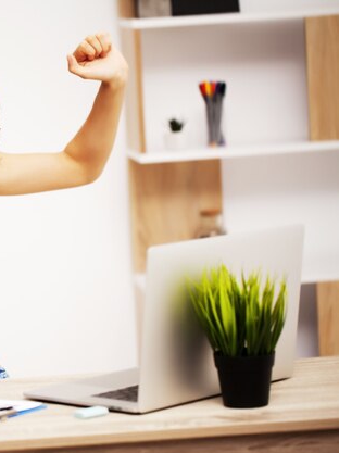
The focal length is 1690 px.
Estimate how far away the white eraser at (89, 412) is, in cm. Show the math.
Edges: (74, 415), (108, 409)
True size ~ 5.0 cm
Size in the image = sqrt((108 - 74)**2 + (415 - 409)**2) = 35 px
Distance from the camera = focal length * true size / size in the image = 1690 * 5.0 / 35 = 241.4 cm
